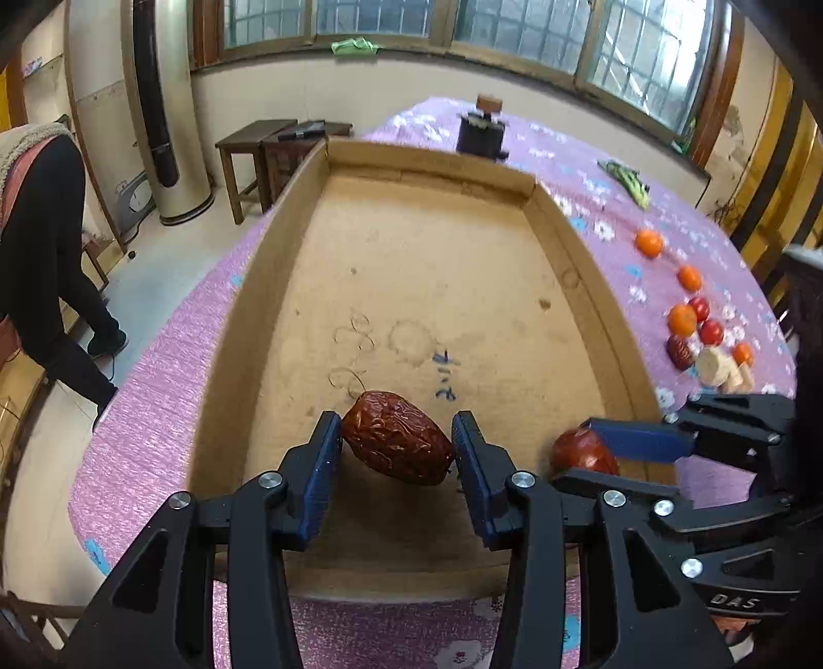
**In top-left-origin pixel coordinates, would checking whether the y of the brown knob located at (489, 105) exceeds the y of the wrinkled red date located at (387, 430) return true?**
no

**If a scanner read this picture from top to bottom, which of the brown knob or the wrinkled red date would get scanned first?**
the brown knob

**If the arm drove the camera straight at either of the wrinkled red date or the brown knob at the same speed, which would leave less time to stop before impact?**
the wrinkled red date

